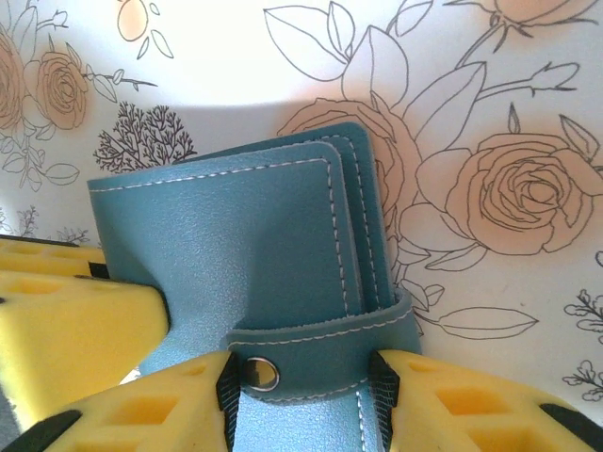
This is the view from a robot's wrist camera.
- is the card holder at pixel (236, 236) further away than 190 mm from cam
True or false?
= false
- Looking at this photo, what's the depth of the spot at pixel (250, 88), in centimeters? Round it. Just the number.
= 10
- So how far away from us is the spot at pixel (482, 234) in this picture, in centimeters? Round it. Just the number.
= 8
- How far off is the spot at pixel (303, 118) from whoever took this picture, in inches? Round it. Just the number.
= 4
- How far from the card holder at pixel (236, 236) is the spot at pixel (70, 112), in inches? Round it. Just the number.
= 4
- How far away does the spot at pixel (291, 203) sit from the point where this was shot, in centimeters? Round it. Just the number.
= 8
